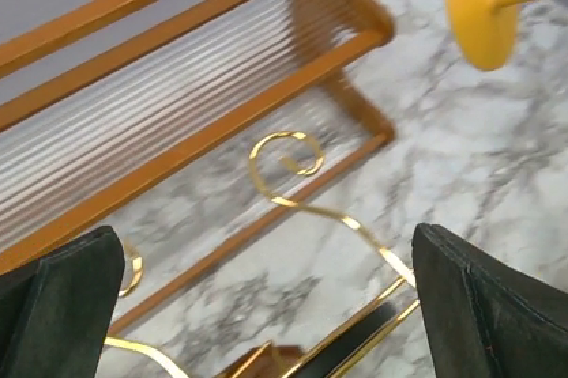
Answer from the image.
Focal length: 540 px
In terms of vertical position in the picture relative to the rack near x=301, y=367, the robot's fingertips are further up.
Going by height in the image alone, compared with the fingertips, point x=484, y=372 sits lower.
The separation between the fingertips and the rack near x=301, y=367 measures 5 inches.
